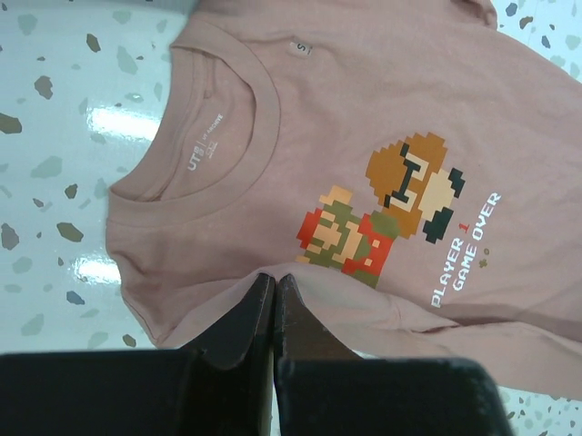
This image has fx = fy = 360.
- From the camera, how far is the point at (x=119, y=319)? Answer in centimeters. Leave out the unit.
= 30.3
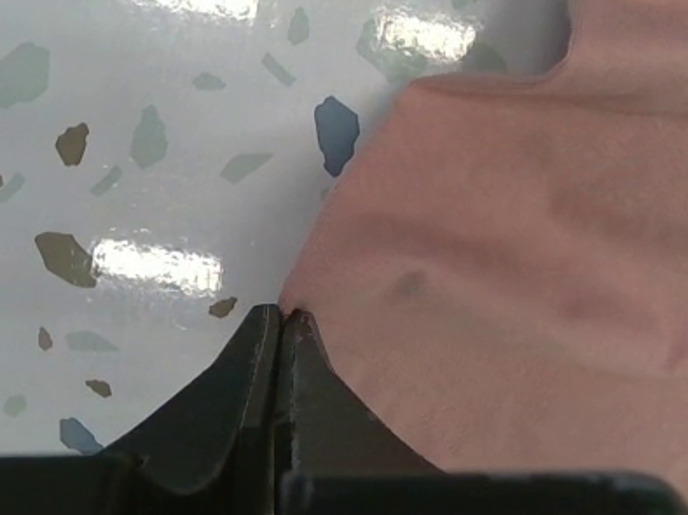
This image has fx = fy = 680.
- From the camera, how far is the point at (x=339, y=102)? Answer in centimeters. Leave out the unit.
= 18.7
